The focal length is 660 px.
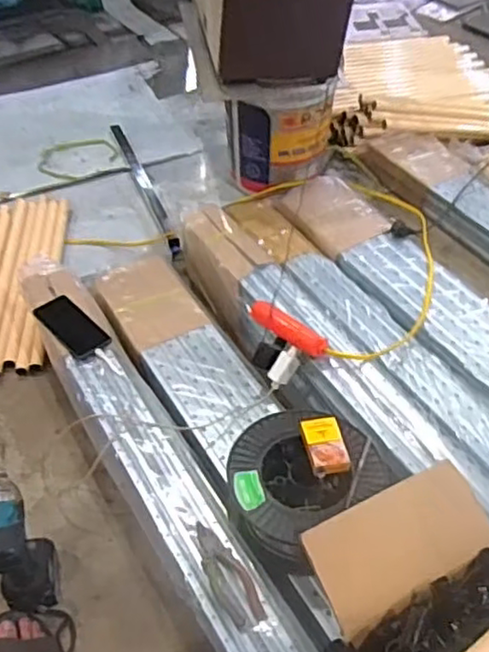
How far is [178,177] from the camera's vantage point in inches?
72.71

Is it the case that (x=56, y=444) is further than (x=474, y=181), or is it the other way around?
(x=474, y=181)

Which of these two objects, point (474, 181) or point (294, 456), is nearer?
point (294, 456)

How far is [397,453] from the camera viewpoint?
1.045 metres

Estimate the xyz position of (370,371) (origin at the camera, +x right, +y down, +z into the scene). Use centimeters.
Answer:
(22.7, 8.4, 118.5)

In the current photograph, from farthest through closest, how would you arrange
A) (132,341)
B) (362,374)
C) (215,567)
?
(132,341) > (362,374) > (215,567)

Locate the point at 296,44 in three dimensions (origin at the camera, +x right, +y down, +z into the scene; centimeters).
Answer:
(11.2, -60.1, 150.8)

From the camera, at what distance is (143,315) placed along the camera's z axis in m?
1.374

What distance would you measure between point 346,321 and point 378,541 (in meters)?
0.621

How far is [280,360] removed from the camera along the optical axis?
1.204m

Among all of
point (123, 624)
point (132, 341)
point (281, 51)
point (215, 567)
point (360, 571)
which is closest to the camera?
point (360, 571)

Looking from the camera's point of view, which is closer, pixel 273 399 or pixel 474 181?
pixel 273 399

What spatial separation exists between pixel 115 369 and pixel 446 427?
0.610 meters

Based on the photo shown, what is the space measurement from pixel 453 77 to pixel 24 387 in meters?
1.637

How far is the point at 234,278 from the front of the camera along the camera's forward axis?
4.462ft

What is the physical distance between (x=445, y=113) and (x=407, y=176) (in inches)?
8.29

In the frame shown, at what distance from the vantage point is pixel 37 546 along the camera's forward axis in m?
0.998

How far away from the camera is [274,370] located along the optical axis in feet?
3.972

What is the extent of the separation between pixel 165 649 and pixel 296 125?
1232mm

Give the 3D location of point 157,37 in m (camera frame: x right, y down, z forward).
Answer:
(-0.333, -1.083, 2.645)

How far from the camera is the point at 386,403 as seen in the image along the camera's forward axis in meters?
1.124

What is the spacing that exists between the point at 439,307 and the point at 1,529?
971mm

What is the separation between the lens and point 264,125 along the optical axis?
5.577 ft
